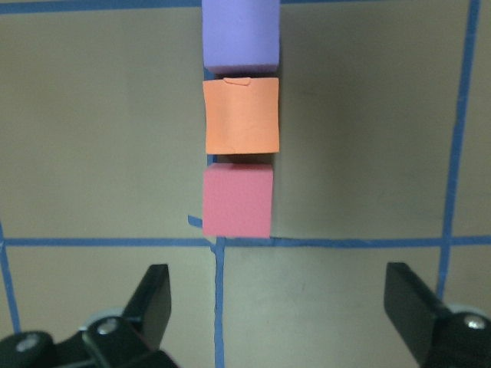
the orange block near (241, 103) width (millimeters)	60
